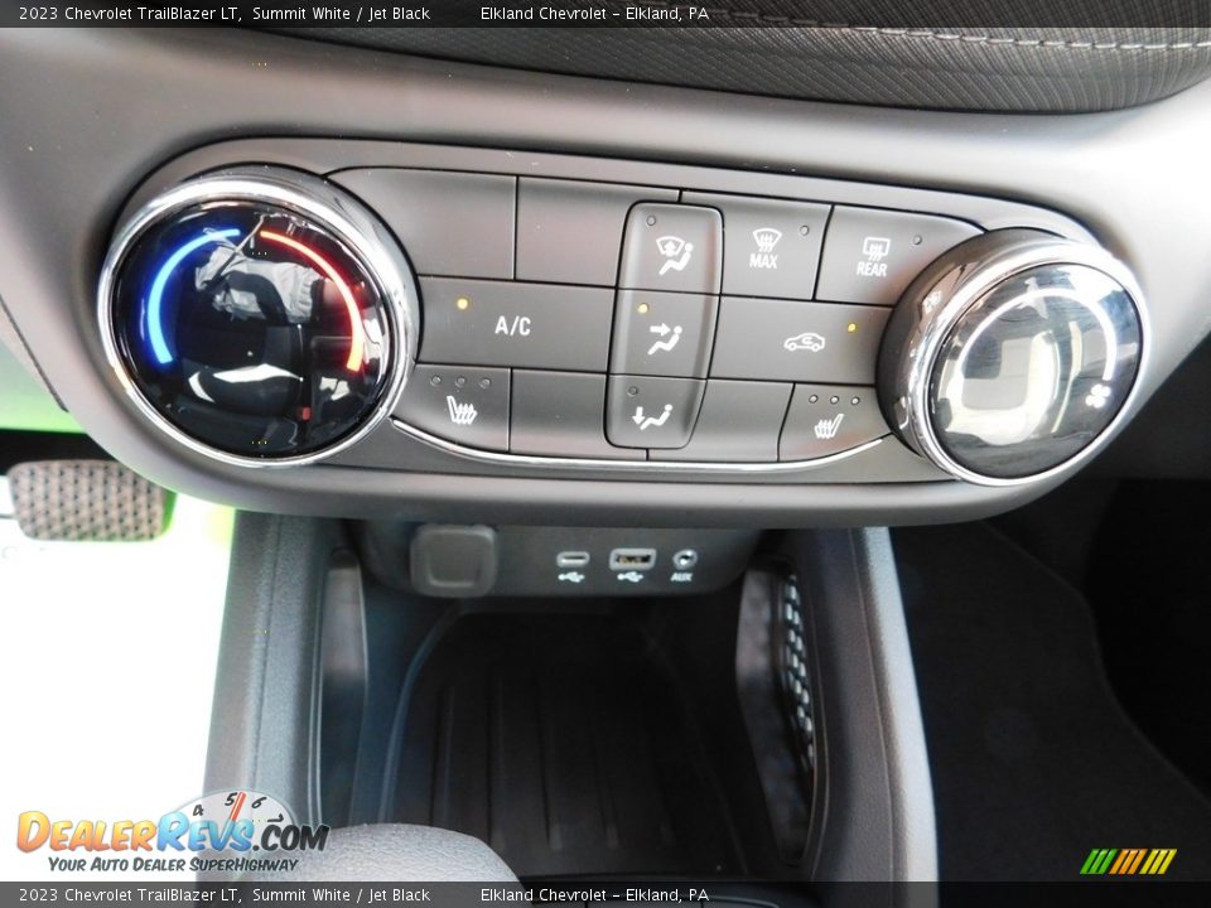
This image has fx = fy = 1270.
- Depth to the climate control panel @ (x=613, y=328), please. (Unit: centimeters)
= 26.9
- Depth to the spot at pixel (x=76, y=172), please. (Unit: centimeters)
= 24.9
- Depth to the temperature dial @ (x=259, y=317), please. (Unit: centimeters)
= 24.9
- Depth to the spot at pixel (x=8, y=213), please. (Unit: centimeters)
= 25.1
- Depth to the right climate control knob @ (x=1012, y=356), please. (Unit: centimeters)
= 26.7
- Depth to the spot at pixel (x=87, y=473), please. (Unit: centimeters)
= 35.7
